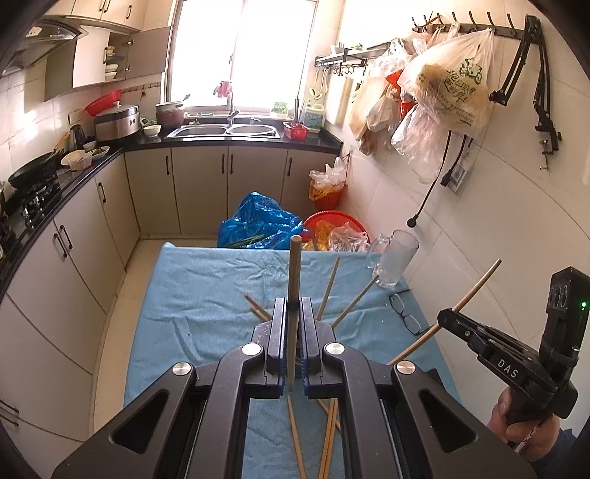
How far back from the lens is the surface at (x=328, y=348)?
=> 0.08 meters.
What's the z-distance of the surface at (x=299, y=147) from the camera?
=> 1.32 meters.
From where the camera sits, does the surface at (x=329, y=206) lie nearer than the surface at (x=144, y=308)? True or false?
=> False.
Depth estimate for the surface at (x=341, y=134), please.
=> 1.34 meters.
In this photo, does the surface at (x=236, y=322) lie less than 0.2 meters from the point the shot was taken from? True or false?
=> False.
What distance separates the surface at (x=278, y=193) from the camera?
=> 1.50 meters.
